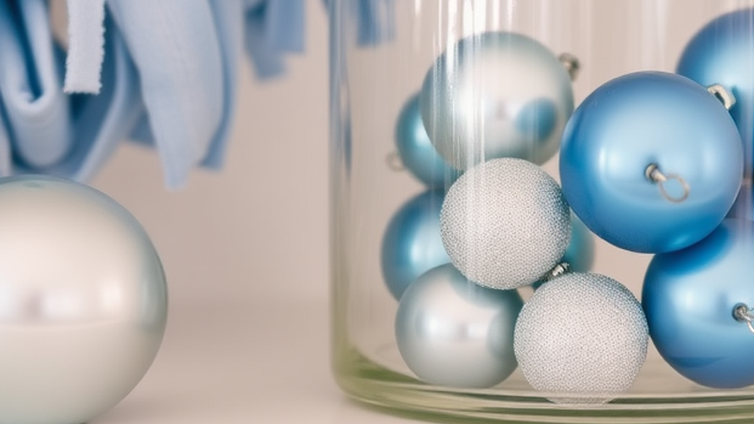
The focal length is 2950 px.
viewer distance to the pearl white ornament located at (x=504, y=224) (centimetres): 79.6
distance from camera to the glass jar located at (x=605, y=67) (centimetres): 86.4
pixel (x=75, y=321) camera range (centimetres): 74.9
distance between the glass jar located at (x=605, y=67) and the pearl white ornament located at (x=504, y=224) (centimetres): 8.9
